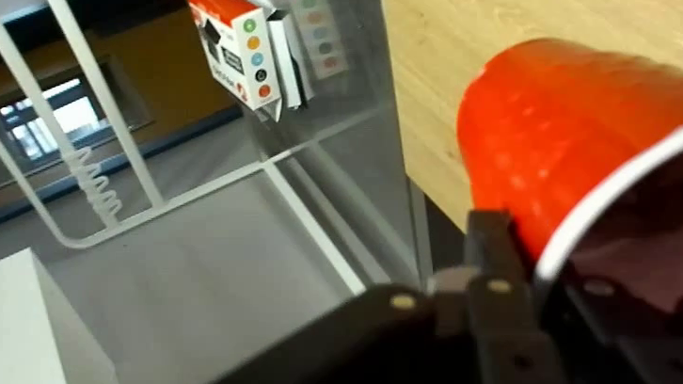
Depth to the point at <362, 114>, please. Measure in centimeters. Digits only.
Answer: 94.5
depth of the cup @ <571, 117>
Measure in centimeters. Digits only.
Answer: 15.6
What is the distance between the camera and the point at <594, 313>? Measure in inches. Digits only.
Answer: 4.6
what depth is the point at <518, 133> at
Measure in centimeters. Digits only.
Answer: 17.3
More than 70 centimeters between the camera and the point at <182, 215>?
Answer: Yes
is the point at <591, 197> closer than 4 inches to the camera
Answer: No
